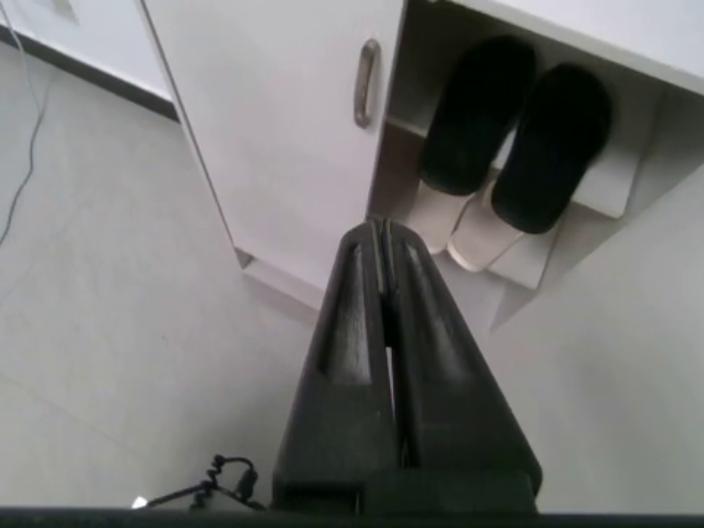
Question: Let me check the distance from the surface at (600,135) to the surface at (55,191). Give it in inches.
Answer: My estimate is 47.7 inches.

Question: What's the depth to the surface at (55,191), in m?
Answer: 1.180 metres, roughly.

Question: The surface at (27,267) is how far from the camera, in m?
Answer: About 1.130 metres from the camera.

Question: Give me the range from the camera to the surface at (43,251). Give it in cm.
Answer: It's roughly 113.9 centimetres from the lens.

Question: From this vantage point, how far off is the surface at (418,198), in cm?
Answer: Close to 77.5 centimetres.

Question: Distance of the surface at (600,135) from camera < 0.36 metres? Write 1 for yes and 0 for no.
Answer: 0

